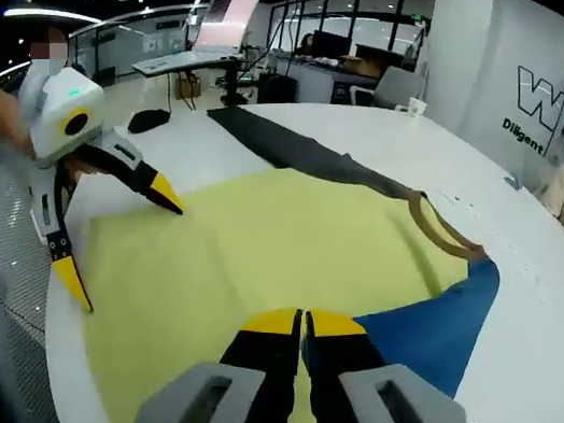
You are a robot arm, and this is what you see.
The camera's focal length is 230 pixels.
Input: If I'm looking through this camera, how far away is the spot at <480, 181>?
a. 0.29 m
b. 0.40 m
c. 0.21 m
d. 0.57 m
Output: b
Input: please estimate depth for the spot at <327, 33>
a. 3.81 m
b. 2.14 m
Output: b
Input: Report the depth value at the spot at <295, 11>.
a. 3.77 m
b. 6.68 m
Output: a
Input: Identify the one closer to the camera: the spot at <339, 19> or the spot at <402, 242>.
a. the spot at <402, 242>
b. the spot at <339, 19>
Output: a
